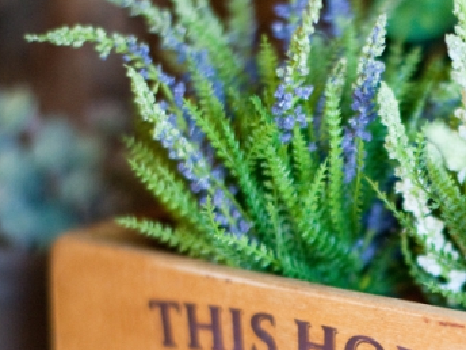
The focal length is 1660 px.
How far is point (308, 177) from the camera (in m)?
0.578
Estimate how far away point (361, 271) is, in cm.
61.7
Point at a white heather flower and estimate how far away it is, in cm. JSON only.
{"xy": [416, 200], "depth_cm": 54.7}
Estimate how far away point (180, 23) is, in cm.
60.8
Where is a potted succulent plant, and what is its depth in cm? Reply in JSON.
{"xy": [7, 243], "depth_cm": 72.2}
